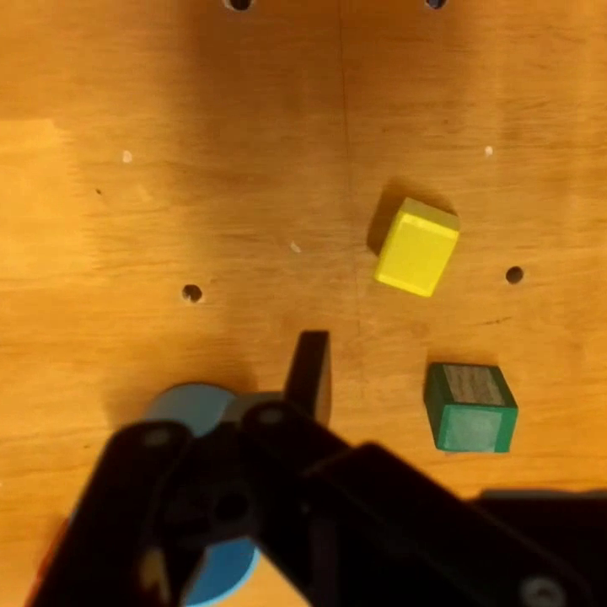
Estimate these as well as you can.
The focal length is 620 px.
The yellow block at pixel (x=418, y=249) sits 10.3 inches from the camera.
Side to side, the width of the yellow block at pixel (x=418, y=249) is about 1.1 inches.
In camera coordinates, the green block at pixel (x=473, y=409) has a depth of 11.0 inches.
